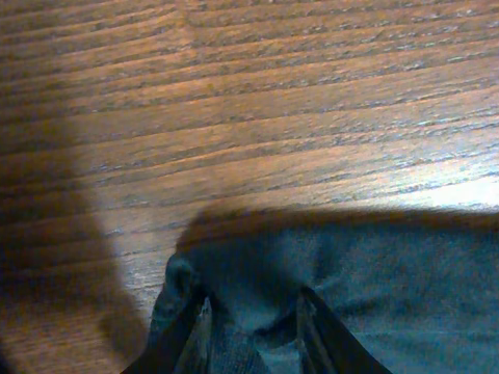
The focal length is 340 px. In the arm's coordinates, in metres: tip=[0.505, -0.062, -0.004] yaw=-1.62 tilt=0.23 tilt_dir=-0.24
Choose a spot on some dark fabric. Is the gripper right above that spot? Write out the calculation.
Dark fabric: pixel (424, 282)
Where the gripper would land: (254, 305)
Gap right in the picture ≈ 0.052 m
Gap up in the picture ≈ 0.005 m
Picture right, in the arm's axes = (cos(yaw), sin(yaw)) = (cos(-1.62), sin(-1.62)) = (-0.049, -0.999)
Picture up, in the arm's axes = (-sin(yaw), cos(yaw)) = (0.999, -0.049)
Move = gap right · picture right + gap up · picture up = 0.052 · (-0.049, -0.999) + 0.005 · (0.999, -0.049) = (0.002, -0.052) m
Goal = tip + move = (0.505, -0.062) + (0.002, -0.052) = (0.507, -0.114) m
Length of the move = √(0.002² + (-0.052)²) = 0.052 m
Lined up (within 0.02 m)? 0.052 ≥ 0.02, so no
